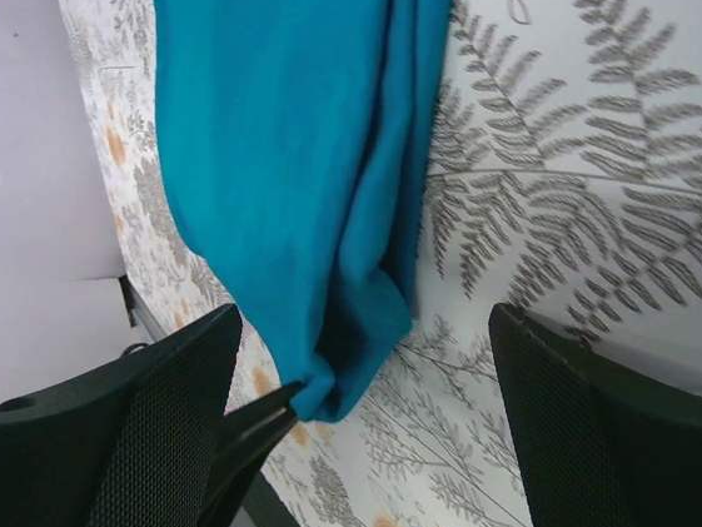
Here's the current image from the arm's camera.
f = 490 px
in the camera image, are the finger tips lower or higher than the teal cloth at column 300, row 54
The finger tips are lower in the camera image.

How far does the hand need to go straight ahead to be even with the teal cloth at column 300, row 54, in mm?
73 mm from the fingertips.

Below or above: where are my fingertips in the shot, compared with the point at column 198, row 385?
In the shot, the fingertips are above the point at column 198, row 385.

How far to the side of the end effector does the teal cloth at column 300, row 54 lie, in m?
Roughly 0.022 m to the left.

